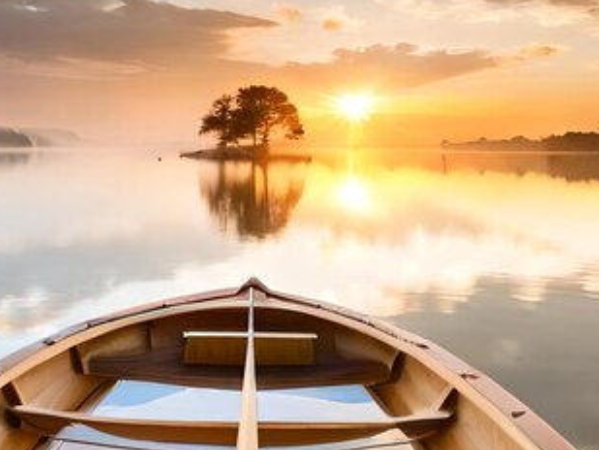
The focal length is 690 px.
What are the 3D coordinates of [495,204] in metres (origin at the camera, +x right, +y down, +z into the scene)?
(7.71, -0.82, 27.67)

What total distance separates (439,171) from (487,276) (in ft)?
162

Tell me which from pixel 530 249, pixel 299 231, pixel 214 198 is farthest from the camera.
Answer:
pixel 214 198

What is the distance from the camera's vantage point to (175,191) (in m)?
34.0

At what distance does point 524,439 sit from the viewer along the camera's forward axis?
9.91ft

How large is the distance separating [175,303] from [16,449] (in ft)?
8.91

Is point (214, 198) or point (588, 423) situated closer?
point (588, 423)

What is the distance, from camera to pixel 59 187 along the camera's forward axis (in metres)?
35.8

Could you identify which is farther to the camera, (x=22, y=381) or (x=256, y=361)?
(x=256, y=361)

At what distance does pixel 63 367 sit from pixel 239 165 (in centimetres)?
6409

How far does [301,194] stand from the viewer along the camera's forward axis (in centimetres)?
3303

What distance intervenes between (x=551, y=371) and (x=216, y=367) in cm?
341

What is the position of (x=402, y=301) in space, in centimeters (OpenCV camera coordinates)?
(150, 112, 1031)

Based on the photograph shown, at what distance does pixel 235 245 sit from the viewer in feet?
54.8

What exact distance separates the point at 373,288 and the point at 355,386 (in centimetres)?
635

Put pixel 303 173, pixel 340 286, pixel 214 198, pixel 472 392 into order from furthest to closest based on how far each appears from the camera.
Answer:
pixel 303 173
pixel 214 198
pixel 340 286
pixel 472 392

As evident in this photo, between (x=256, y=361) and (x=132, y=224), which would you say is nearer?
(x=256, y=361)

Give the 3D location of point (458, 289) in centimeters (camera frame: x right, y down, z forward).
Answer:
(249, 101, 1105)

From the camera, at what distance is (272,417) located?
177 inches

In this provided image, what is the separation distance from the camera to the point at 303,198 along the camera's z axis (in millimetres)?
30838

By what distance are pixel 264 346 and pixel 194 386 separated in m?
0.78

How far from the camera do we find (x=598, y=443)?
17.1 feet

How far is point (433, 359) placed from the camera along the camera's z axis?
15.2 feet
